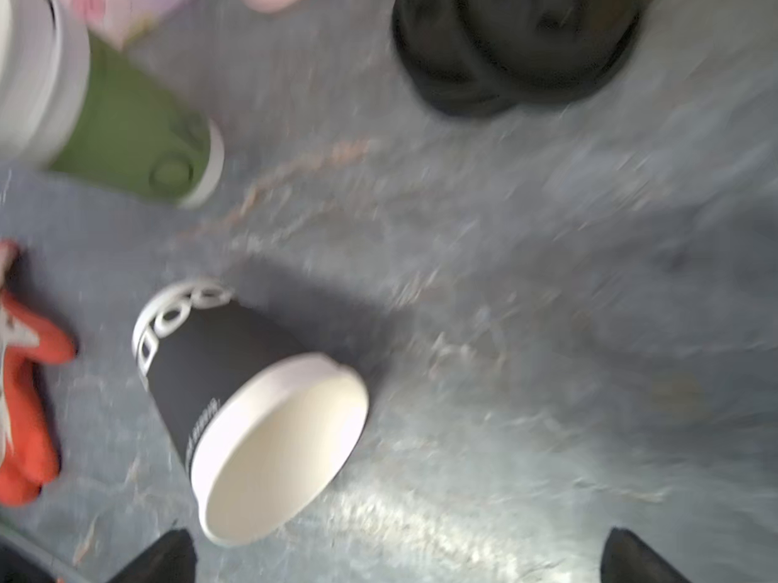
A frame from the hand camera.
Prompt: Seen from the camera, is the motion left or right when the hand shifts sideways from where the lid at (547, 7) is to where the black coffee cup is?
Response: left

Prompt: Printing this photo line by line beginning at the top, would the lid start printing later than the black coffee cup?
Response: no

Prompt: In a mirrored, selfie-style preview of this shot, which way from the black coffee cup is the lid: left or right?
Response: left

